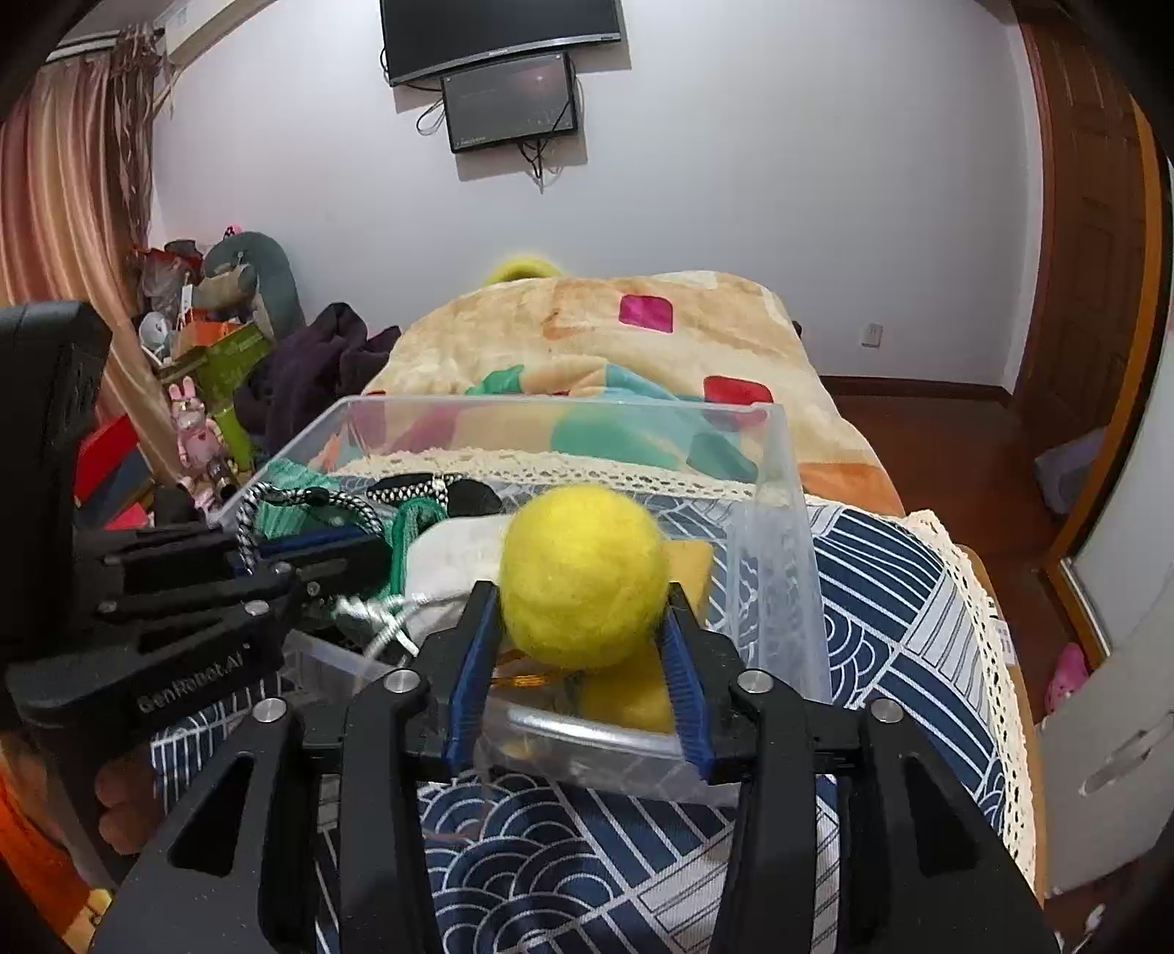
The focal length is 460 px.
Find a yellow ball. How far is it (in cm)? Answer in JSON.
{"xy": [585, 564], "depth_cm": 9.7}
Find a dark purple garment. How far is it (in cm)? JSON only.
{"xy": [328, 359], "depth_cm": 64.4}
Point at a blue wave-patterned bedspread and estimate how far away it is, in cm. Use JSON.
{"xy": [564, 869], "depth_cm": 11.3}
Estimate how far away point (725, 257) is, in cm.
127.6
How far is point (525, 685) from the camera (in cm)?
11.0
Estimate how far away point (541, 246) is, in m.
1.314
